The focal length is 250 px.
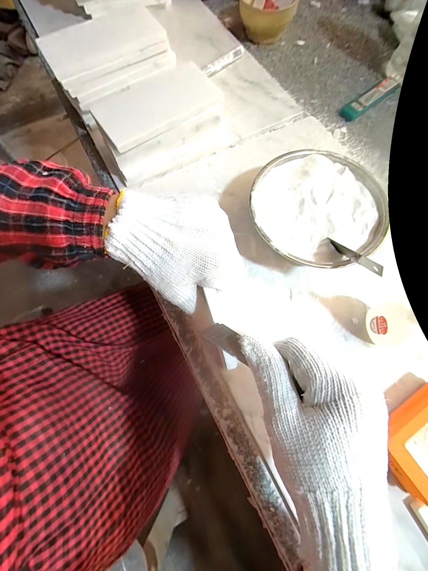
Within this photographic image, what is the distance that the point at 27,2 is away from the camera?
19.75 inches

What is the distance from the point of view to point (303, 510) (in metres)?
0.14

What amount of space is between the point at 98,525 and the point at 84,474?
2.48 inches

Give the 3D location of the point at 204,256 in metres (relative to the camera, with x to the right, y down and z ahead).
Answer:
(-0.008, -0.022, 0.190)

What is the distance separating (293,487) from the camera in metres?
0.14

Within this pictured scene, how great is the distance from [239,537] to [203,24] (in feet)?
4.58

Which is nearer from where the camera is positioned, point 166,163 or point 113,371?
point 166,163

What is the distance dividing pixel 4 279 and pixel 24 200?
123.9 cm

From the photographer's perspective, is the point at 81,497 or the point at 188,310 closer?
the point at 188,310

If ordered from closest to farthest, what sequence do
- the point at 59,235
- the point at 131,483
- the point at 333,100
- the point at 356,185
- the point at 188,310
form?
the point at 59,235
the point at 188,310
the point at 356,185
the point at 131,483
the point at 333,100

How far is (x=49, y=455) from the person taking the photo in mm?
248

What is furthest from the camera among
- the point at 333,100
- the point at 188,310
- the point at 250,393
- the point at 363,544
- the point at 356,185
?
the point at 333,100

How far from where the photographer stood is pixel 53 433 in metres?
0.26

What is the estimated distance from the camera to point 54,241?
183 mm

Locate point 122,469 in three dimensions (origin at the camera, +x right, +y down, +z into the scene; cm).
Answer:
(-12.1, 24.2, 32.3)

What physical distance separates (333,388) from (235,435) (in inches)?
5.85

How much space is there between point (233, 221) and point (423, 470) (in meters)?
0.31

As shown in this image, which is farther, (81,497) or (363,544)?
(81,497)

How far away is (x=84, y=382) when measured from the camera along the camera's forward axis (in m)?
0.34

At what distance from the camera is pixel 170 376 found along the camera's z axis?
2.083 ft

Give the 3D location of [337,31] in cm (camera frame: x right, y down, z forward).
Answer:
(23.1, -47.4, 45.8)

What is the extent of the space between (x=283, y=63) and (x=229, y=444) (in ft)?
1.92

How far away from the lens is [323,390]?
0.15 metres
